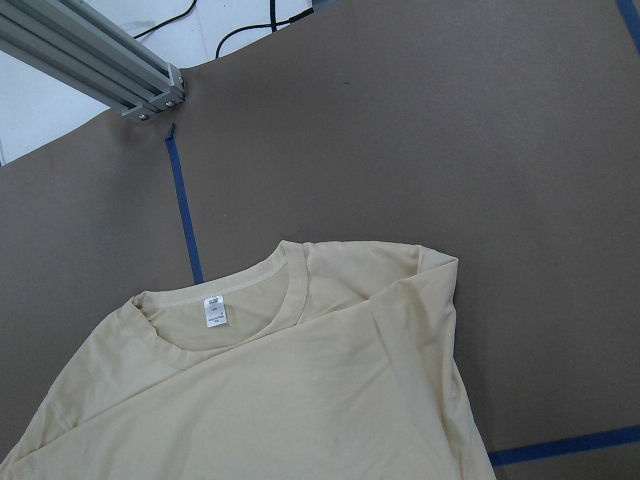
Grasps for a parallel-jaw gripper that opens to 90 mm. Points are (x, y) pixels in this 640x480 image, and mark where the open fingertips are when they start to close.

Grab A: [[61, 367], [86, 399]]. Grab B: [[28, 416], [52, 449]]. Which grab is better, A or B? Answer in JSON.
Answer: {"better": "A", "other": "off_balance"}

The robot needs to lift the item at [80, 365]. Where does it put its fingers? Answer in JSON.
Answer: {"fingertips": [[63, 350], [97, 395]]}

